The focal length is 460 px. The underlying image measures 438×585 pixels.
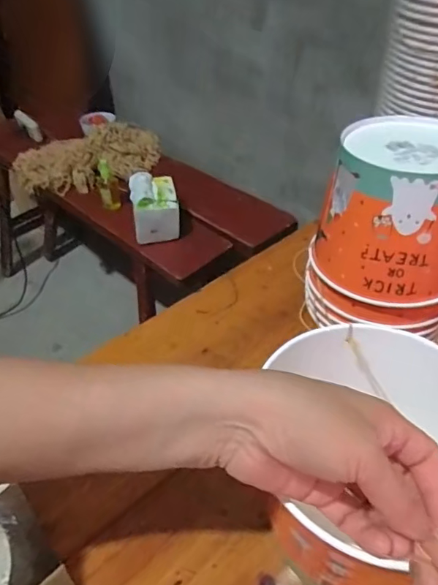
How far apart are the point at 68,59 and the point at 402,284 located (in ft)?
4.547

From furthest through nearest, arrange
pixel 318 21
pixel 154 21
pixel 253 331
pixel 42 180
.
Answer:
pixel 154 21, pixel 42 180, pixel 318 21, pixel 253 331

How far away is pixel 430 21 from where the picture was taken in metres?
0.479

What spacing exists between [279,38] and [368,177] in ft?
2.513

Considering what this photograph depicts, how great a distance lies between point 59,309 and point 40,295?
8.8cm

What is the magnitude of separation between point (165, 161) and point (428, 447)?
1124mm

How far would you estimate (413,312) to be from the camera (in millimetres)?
464

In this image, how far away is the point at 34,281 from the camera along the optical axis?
1.573 metres

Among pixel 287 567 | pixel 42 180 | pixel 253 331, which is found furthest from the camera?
pixel 42 180

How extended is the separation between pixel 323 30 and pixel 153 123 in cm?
73.0

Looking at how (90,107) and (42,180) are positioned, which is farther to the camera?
(90,107)

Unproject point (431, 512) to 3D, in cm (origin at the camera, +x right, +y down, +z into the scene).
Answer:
(10.8, 11.2, 23.8)

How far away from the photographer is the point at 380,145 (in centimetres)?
44.3

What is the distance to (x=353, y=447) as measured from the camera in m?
0.210

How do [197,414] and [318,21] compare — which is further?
[318,21]

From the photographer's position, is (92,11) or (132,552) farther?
(92,11)

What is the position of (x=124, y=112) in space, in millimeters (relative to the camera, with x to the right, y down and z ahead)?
(-316, -601, 1523)

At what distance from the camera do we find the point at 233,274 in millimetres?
595

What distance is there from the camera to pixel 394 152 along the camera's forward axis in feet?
1.415

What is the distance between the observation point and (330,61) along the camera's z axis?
0.928 m

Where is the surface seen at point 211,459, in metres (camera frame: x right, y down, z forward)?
(-0.004, 0.083, 0.230)

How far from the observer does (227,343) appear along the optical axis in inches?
20.32

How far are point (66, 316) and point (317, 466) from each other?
1.568 metres
